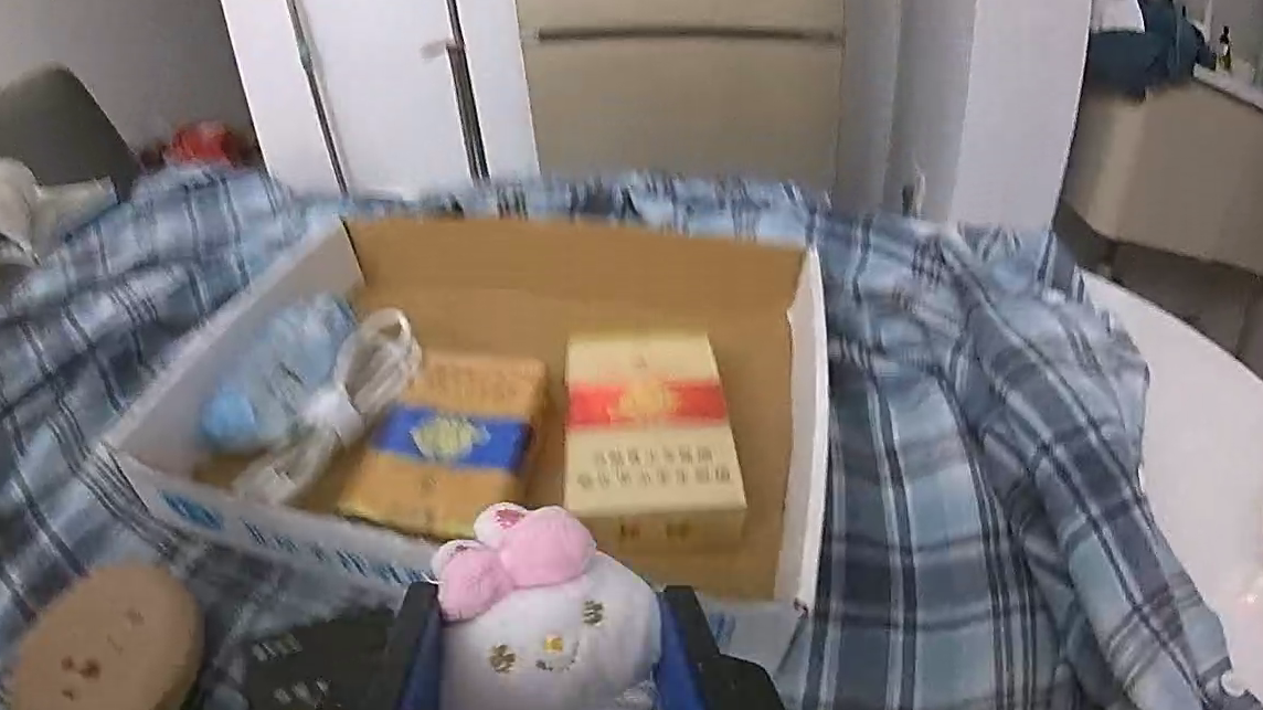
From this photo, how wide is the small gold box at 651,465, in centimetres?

around 5.5 cm

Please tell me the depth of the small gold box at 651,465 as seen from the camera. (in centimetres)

around 21.2 cm

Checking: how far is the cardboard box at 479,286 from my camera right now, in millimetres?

around 338 mm

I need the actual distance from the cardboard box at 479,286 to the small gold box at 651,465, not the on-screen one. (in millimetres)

around 165 mm

